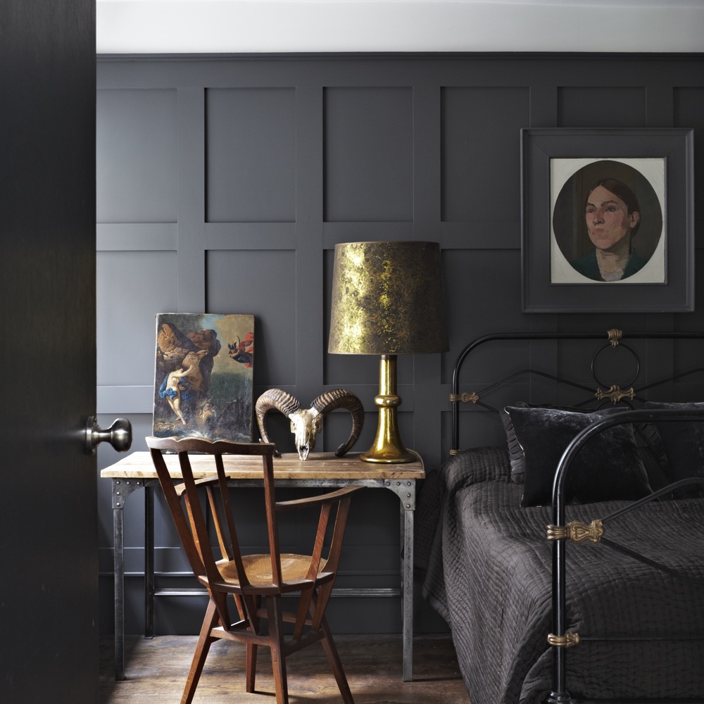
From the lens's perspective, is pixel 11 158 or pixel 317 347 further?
pixel 317 347

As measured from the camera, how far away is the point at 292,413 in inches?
118

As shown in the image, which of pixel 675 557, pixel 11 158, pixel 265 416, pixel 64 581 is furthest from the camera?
pixel 265 416

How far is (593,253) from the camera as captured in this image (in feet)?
10.6

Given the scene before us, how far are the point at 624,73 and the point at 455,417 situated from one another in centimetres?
173

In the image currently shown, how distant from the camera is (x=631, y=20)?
324cm

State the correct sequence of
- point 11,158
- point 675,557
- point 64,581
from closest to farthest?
1. point 11,158
2. point 64,581
3. point 675,557

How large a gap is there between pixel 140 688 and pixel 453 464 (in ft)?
4.85

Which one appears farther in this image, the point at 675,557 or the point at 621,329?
the point at 621,329

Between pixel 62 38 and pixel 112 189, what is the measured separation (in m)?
2.35

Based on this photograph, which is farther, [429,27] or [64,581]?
[429,27]

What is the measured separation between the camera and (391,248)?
9.23 ft

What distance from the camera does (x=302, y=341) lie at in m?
3.30

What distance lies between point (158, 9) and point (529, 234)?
6.34ft

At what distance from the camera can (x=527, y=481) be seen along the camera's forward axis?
8.48ft

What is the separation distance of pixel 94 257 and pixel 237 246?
81.4 inches

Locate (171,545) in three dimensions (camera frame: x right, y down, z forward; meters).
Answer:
(-0.82, 0.88, 3.28)

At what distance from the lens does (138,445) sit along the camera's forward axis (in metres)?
3.31

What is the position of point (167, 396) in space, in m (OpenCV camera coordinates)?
(-0.83, 0.20, 3.22)

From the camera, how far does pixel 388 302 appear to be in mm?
2812

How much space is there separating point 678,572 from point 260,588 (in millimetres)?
1206

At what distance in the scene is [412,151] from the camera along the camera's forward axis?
3275 mm

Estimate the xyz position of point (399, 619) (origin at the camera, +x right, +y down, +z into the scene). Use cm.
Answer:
(21, 121, 325)
